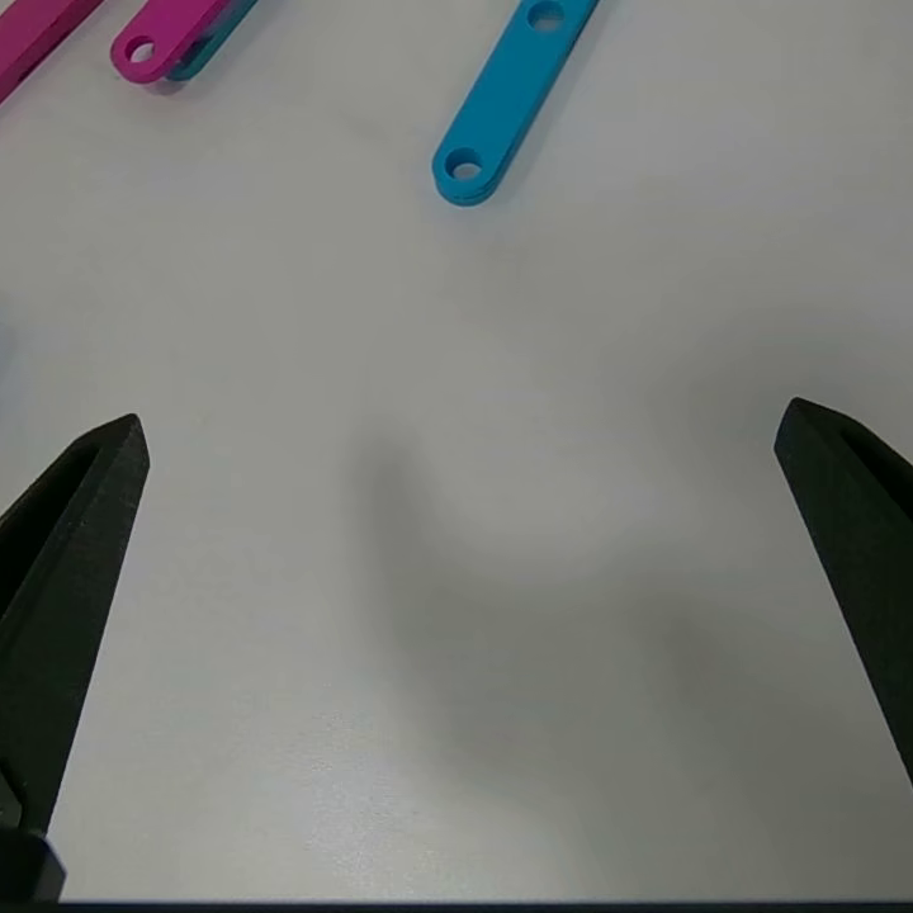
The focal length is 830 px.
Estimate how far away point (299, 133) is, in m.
0.239
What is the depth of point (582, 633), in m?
0.192
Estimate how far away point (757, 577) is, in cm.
18.8
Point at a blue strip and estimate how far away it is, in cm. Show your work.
Pixel: (520, 74)
Opposite edges: (480, 77), (539, 109)
Size in the image = √((539 − 480)² + (109 − 77)²) = 67 px
Actual size ≈ 1.9 cm
Distance from the camera = focal length × actual size / size in the image = 830 × 1.9 / 67 = 23.5 cm
